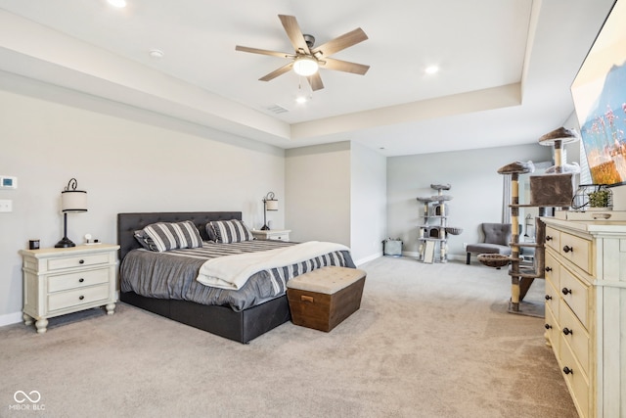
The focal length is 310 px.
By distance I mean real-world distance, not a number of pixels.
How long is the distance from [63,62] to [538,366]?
4733 millimetres

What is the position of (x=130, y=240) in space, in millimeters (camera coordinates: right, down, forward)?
(-2287, 392, 3861)

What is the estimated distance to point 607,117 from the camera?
1.81m

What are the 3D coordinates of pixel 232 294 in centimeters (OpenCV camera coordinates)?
(-67, 71, 257)

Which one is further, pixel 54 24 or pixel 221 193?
pixel 221 193

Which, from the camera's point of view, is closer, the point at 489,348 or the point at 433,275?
the point at 489,348

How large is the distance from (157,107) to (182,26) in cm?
155

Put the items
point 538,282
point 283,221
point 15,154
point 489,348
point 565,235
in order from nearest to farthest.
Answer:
point 565,235, point 489,348, point 15,154, point 538,282, point 283,221

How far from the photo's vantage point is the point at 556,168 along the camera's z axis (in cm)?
298

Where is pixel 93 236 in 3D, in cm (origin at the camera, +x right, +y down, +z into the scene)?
(-259, 32, 363)

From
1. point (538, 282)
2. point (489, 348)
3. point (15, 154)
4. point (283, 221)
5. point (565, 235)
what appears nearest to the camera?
point (565, 235)

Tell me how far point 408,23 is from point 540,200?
2016mm

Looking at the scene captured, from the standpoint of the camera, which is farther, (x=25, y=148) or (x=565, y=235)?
(x=25, y=148)

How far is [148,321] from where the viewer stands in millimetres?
3104

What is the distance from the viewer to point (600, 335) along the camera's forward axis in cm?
133

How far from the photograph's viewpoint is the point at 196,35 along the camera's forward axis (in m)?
2.88

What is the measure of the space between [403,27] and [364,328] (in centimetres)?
277

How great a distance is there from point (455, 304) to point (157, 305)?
11.1ft

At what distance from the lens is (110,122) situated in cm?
376

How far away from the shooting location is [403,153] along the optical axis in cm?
713

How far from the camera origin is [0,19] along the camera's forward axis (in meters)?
2.51

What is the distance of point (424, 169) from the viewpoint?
7.18 metres

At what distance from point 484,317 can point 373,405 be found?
207 centimetres
